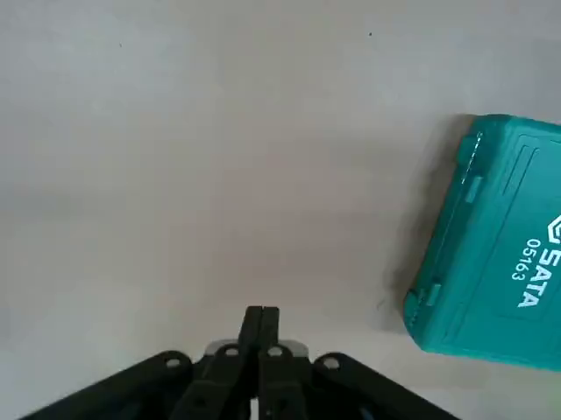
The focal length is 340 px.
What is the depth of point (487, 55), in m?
0.44
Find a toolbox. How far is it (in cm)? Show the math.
Position in the image: (484, 297)
Endpoints: (482, 116), (482, 358)
Size in pixels = 358 - 116 = 242 px
Real size ≈ 35.1 cm
Distance from the camera = focal length * real size / size in pixels = 340 * 35.1 / 242 = 49.3 cm
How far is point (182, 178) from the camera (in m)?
0.45
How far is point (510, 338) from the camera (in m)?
0.49
